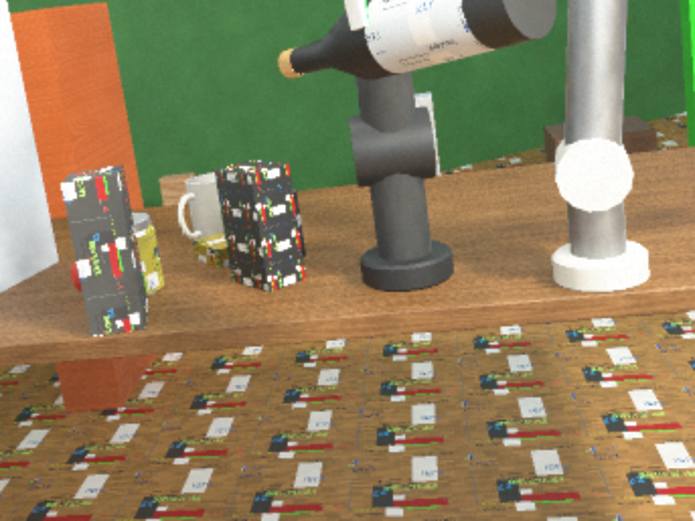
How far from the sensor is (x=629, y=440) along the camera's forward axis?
2.117 metres

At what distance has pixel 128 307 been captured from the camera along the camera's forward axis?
1.166 meters

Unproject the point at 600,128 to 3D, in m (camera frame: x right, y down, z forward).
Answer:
(0.285, -0.151, 1.068)

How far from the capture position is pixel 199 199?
1485 mm

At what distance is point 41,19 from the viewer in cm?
224.8

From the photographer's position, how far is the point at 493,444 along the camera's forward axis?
7.093 feet

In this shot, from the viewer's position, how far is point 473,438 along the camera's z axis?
2198mm

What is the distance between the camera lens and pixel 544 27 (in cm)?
76.2

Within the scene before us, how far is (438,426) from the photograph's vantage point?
2271mm

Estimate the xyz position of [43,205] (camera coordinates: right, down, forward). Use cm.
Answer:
(-51.5, -9.2, 151.8)

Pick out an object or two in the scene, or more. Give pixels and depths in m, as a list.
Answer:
- box (260, 224): 1.229 m
- bottle (438, 21): 0.773 m
